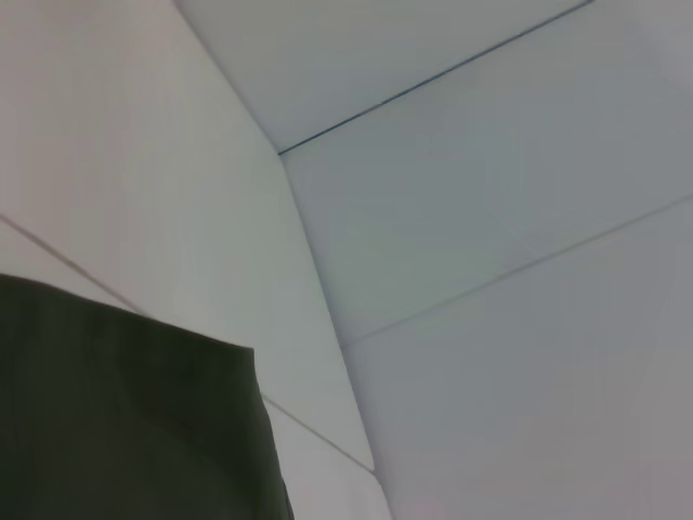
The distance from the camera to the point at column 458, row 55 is 42.3 inches.
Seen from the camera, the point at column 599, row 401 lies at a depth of 31.4 inches.
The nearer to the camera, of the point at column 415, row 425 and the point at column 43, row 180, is the point at column 43, row 180.
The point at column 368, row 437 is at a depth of 34.8 inches.
